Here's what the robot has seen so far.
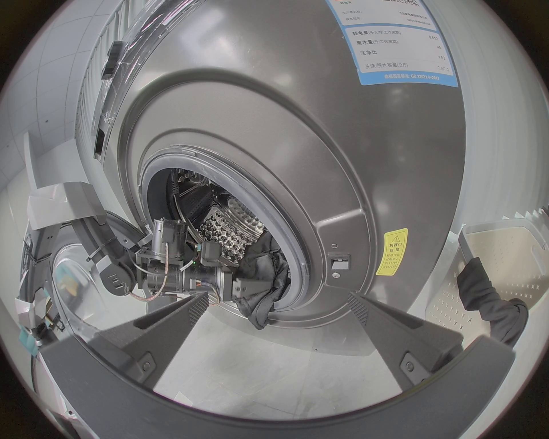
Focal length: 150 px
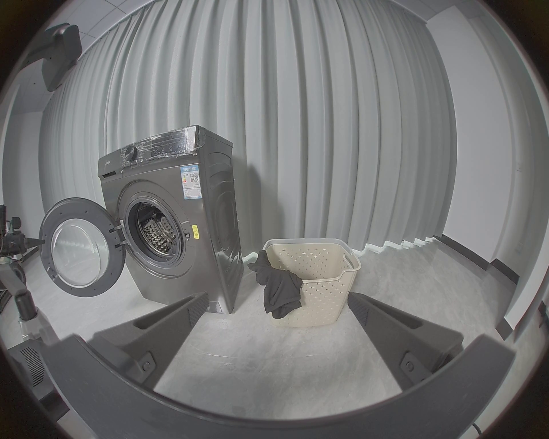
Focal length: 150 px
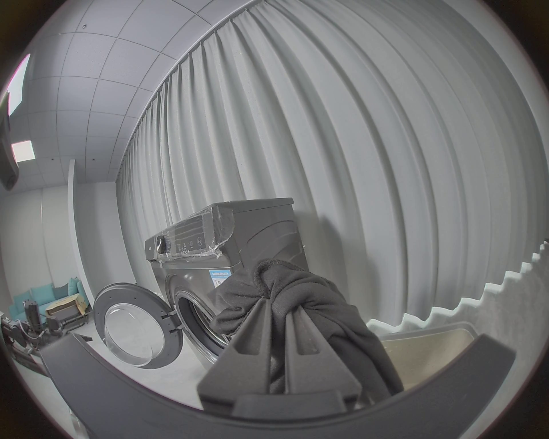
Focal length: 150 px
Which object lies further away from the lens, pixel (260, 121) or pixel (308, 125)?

pixel (260, 121)

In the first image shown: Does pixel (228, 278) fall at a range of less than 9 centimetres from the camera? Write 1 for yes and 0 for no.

0

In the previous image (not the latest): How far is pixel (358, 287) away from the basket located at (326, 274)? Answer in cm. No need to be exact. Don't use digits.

twenty-eight centimetres

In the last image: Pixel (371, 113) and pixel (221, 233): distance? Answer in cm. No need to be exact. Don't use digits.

eighty-one centimetres

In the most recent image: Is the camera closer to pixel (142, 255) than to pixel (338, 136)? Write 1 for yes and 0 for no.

0

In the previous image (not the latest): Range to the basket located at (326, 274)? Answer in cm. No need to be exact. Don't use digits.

seventy-six centimetres

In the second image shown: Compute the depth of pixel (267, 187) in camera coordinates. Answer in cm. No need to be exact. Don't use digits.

one hundred centimetres

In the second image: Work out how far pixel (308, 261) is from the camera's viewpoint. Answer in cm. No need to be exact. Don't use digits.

seventy-five centimetres

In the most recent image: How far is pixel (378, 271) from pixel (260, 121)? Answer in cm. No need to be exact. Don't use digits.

one hundred six centimetres

